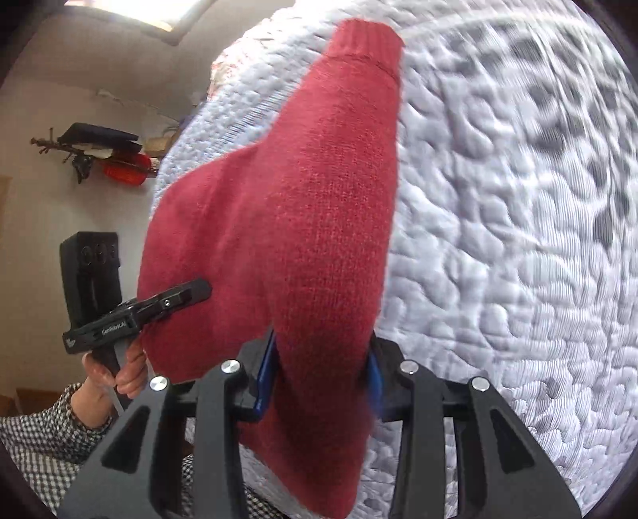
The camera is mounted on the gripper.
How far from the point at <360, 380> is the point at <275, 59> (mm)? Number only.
363
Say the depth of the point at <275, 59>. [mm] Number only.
241
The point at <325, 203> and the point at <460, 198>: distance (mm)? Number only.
100
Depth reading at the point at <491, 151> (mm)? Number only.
113
